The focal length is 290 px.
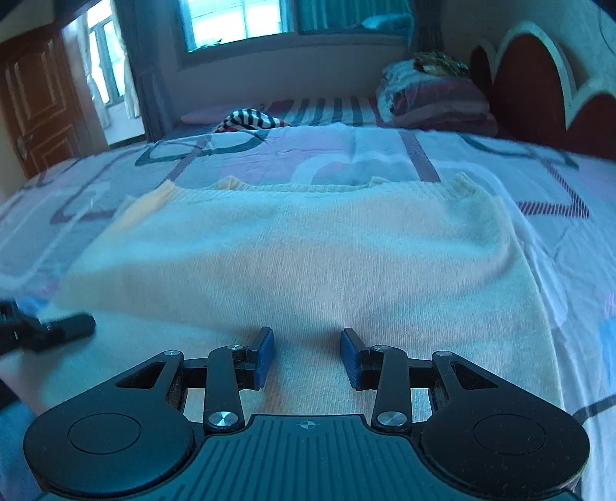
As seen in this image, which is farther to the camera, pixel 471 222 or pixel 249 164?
pixel 249 164

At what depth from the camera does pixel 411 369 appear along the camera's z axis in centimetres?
8.4

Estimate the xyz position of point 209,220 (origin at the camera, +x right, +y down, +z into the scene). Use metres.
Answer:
(-0.085, -0.040, 0.238)

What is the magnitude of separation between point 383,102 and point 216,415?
1.566m

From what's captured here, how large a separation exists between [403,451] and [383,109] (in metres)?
1.498

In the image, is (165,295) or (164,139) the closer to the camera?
(165,295)

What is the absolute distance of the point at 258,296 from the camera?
0.174 m

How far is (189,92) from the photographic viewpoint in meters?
1.657

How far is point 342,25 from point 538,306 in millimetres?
2188

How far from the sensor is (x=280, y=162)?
0.341m

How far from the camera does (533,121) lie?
833 millimetres

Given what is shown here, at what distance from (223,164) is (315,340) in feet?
0.976

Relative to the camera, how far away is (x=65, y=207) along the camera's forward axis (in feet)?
1.176

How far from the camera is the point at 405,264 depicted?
0.608ft

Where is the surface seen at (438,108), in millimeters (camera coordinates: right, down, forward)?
(561, -678, 1007)

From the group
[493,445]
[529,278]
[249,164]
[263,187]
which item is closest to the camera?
[493,445]

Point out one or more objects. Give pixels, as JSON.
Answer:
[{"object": "bed", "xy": [570, 239]}]

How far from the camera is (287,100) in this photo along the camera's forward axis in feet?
5.452
